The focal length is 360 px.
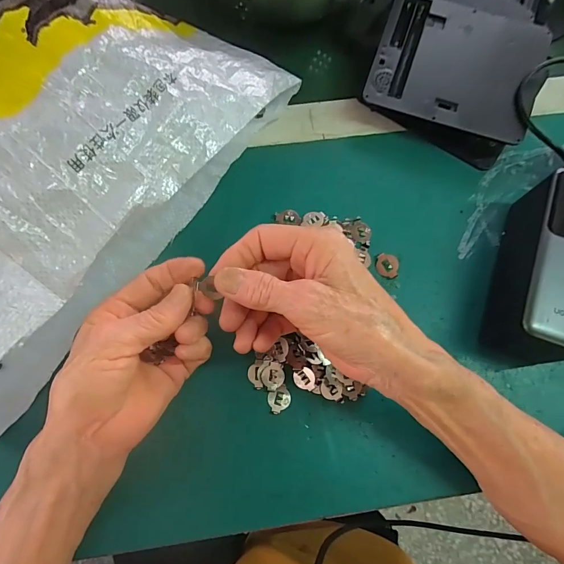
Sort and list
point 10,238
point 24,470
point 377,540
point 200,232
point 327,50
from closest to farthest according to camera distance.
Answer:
point 24,470 < point 10,238 < point 200,232 < point 377,540 < point 327,50

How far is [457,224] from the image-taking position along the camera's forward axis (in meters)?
0.322

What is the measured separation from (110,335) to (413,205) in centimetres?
25.8

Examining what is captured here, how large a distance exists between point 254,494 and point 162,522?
0.065m

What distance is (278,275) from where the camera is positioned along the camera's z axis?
23.1cm

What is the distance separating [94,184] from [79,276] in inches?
2.27

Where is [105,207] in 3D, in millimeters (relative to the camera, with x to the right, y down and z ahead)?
(-112, -45, 231)

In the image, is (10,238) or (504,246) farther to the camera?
(504,246)

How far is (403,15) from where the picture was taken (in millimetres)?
359

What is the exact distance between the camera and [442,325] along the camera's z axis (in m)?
0.294

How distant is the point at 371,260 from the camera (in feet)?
0.991

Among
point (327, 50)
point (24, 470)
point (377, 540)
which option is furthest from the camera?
point (327, 50)

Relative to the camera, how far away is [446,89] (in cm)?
33.6

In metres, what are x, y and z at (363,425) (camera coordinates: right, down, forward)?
(0.059, 0.106, 0.256)

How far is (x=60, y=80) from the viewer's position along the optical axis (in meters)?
0.231

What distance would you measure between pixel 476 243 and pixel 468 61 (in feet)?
0.502

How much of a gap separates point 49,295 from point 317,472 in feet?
0.700

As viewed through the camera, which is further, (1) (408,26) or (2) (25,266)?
(1) (408,26)

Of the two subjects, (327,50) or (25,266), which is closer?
(25,266)

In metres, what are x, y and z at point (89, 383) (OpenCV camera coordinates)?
(-0.103, 0.055, 0.183)

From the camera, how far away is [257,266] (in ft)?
0.760

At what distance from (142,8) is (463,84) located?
0.849 ft

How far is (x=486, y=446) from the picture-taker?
207 mm
